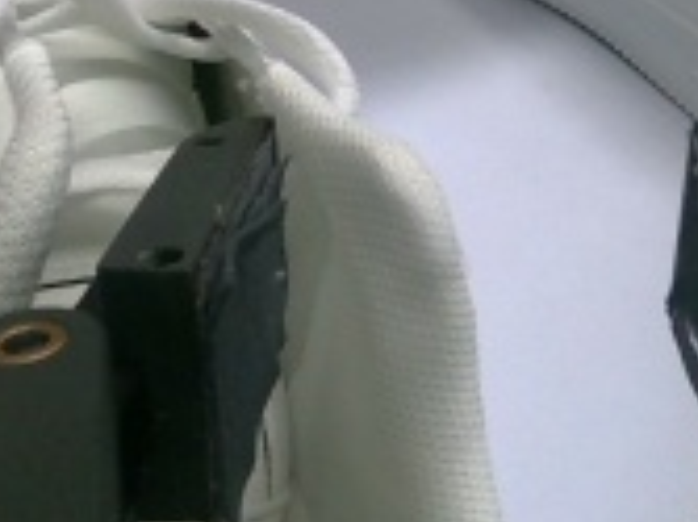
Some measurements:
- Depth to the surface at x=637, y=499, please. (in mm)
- 245 mm
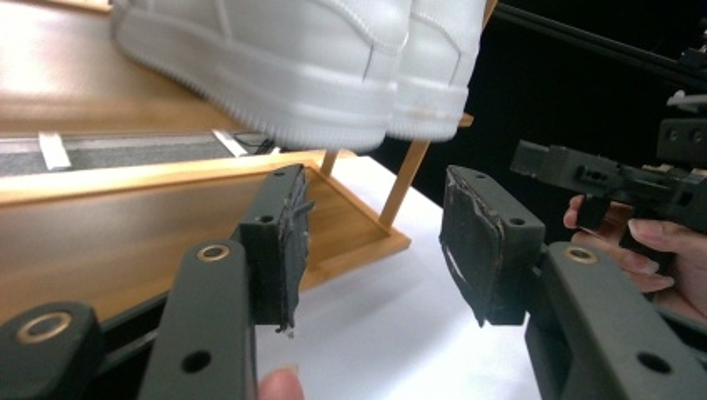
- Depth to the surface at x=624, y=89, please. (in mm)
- 958 mm
